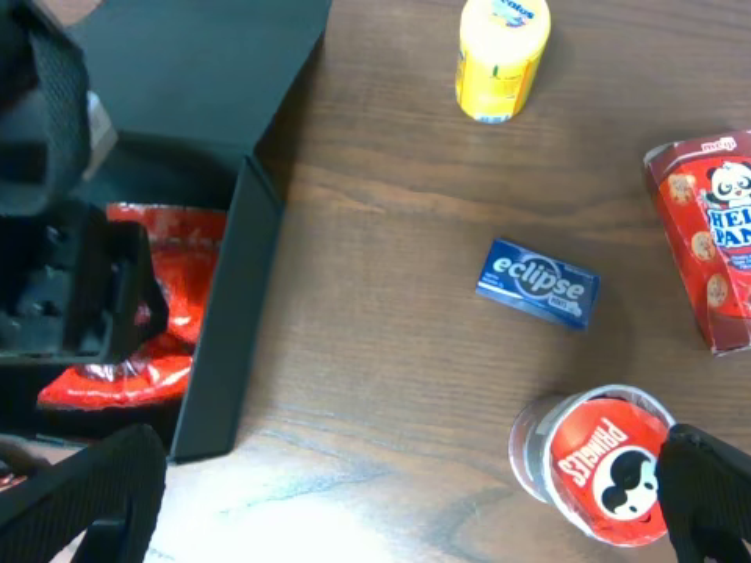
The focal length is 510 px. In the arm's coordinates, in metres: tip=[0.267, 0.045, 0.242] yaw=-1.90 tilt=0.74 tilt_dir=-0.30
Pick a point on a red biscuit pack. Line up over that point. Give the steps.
Red biscuit pack: pixel (737, 255)
Where the gripper would land: (418, 447)
Error right in the picture ≈ 0.203 m
Error up in the picture ≈ 0.117 m
Picture right, in the arm's axes = (cos(yaw), sin(yaw)) = (cos(-1.90), sin(-1.90)) = (-0.323, -0.946)
Picture up, in the arm's axes = (-sin(yaw), cos(yaw)) = (0.946, -0.323)
Move = error right × picture right + error up × picture up = 0.203 × (-0.323, -0.946) + 0.117 × (0.946, -0.323) = (0.045, -0.230) m
New position = tip + move = (0.267, 0.045) + (0.045, -0.230) = (0.312, -0.185) m
Length of the move = √(0.045² + (-0.230)²) = 0.234 m
Already lined up (within 0.02 m)? 0.234 ≥ 0.02, so no
